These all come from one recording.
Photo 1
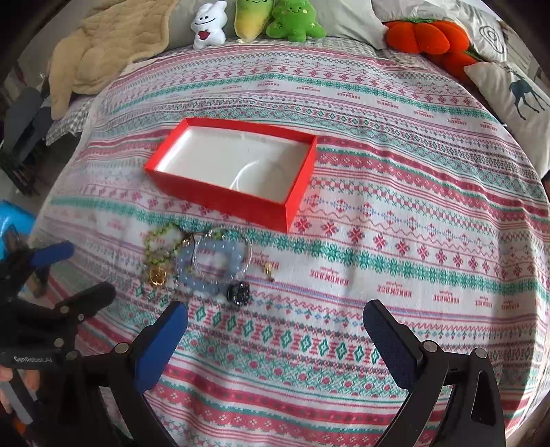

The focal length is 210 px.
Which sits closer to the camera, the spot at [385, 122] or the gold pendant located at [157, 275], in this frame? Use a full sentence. Between the spot at [385, 122] and the gold pendant located at [157, 275], the one closer to the camera is the gold pendant located at [157, 275].
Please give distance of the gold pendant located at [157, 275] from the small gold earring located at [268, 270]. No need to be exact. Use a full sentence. The gold pendant located at [157, 275] and the small gold earring located at [268, 270] are 13 cm apart.
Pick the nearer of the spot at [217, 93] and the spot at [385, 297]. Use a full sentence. In the comparison between the spot at [217, 93] and the spot at [385, 297], the closer to the camera is the spot at [385, 297].
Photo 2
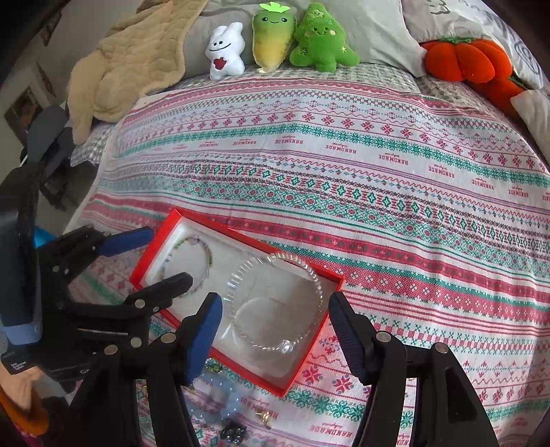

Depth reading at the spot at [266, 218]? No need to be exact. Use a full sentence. Along the camera's viewing axis, the spot at [266, 218] is 22 cm out.
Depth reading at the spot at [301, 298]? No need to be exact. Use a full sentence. The distance between the lens and the spot at [301, 298] is 15 cm.
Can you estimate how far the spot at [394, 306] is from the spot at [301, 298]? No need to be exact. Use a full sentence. A string stretched from the spot at [301, 298] to the spot at [394, 306] would measure 9 cm.
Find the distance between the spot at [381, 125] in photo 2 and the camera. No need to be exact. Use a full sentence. The camera depth at the spot at [381, 125] in photo 2 is 24 cm.
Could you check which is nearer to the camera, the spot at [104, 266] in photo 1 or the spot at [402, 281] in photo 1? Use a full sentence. Between the spot at [104, 266] in photo 1 and the spot at [402, 281] in photo 1, the one that comes first in depth is the spot at [402, 281] in photo 1.
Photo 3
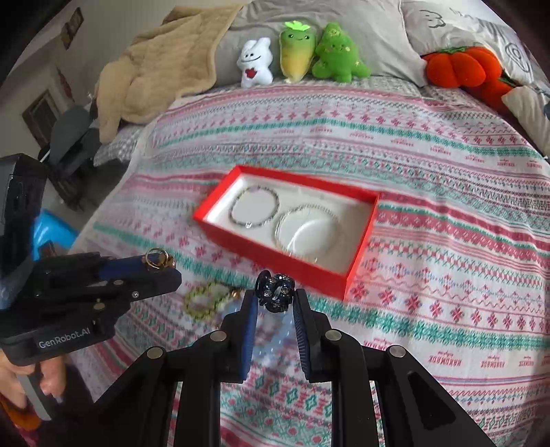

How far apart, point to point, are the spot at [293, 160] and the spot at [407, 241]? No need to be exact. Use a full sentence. The Euclidean distance from the spot at [293, 160] to the spot at [407, 241] measures 19 cm.
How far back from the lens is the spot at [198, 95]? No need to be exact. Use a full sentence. The distance between the camera and the spot at [198, 95] comes out to 59 cm.
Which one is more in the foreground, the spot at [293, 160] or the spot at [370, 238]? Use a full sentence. From the camera's viewpoint, the closer of the spot at [293, 160] and the spot at [370, 238] is the spot at [370, 238].
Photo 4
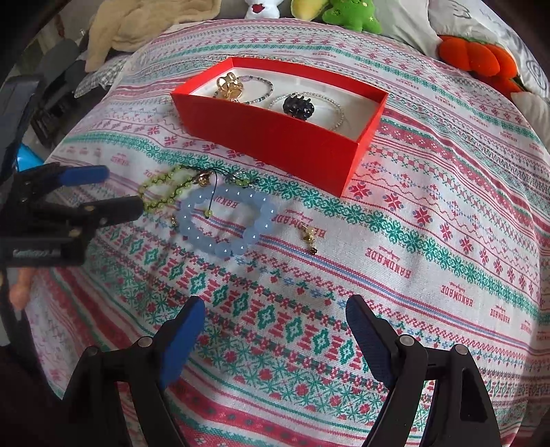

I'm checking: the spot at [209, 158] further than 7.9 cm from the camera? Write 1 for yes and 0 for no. 1
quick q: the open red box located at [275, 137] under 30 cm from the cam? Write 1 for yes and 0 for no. 1
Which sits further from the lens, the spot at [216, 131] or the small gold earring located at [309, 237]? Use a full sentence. When the small gold earring located at [309, 237] and the spot at [216, 131] are compared by camera distance, the farther is the spot at [216, 131].
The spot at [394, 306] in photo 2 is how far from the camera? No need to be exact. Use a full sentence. The range from the camera to the spot at [394, 306] in photo 2 is 16 cm.
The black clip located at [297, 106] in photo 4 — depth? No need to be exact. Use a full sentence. The depth of the black clip located at [297, 106] in photo 4 is 13 cm.
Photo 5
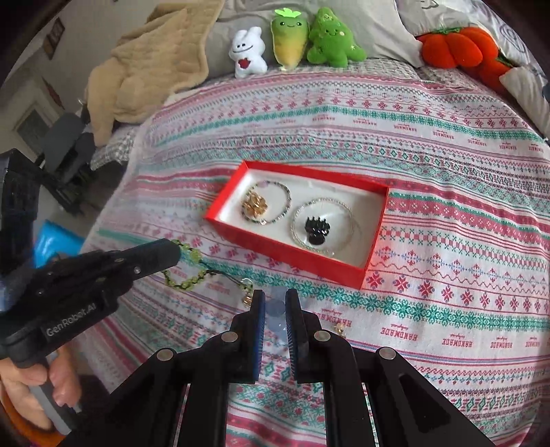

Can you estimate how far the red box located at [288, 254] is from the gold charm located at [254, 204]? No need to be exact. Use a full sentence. The actual distance between the gold charm located at [254, 204] and the red box located at [288, 254] is close to 8 cm.
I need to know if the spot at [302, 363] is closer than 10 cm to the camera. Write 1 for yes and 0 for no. 1
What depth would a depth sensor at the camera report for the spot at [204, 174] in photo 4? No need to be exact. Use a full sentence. Relative to the camera, the spot at [204, 174] in photo 4 sits at a depth of 17 cm.
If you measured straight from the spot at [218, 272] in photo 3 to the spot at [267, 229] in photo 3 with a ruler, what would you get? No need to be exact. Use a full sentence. A straight line from the spot at [218, 272] in photo 3 to the spot at [267, 229] in photo 3 would be 8 cm long.
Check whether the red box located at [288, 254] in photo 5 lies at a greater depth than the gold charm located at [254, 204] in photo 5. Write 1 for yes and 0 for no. 0
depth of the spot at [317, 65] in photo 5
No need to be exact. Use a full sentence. The distance between the lens and the spot at [317, 65] in photo 5 is 44 cm.
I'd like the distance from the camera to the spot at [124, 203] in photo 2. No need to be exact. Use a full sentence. The photo places the spot at [124, 203] in photo 2 at a depth of 30 cm.
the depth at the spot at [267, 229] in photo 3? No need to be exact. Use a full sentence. The photo places the spot at [267, 229] in photo 3 at a depth of 22 cm.
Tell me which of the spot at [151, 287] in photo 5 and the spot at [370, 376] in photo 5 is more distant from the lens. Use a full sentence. From the camera's viewpoint, the farther of the spot at [151, 287] in photo 5 and the spot at [370, 376] in photo 5 is the spot at [151, 287] in photo 5.
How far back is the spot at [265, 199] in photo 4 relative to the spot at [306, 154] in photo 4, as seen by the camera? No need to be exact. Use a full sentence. The depth gap between the spot at [306, 154] in photo 4 and the farther spot at [265, 199] in photo 4 is 2 cm.
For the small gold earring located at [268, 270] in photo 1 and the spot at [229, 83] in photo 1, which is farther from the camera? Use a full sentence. When the small gold earring located at [268, 270] in photo 1 and the spot at [229, 83] in photo 1 are compared by camera distance, the farther is the spot at [229, 83] in photo 1.
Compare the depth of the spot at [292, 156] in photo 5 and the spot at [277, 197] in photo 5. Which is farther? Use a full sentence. Of the pair the spot at [292, 156] in photo 5 and the spot at [277, 197] in photo 5, the one farther out is the spot at [292, 156] in photo 5.
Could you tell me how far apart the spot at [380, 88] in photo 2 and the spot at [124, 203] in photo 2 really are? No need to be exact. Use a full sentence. In the real scene, the spot at [380, 88] in photo 2 and the spot at [124, 203] in photo 2 are separated by 48 cm, point to point.
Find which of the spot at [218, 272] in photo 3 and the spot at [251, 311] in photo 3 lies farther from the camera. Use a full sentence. Seen from the camera, of the spot at [218, 272] in photo 3 and the spot at [251, 311] in photo 3 the further one is the spot at [218, 272] in photo 3.
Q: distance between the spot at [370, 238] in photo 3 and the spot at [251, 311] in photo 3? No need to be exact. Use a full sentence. Going straight from the spot at [370, 238] in photo 3 to the spot at [251, 311] in photo 3 covers 17 cm.
